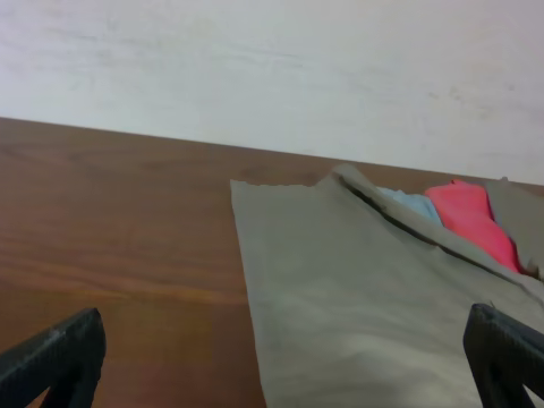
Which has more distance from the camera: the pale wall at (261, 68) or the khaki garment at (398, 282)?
the pale wall

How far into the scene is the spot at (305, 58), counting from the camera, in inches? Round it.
21 in

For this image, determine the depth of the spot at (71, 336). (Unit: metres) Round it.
0.08 m

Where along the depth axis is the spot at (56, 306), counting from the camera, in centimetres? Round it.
30 cm

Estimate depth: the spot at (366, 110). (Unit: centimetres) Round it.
58 cm

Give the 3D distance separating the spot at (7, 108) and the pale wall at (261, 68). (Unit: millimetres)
398 mm

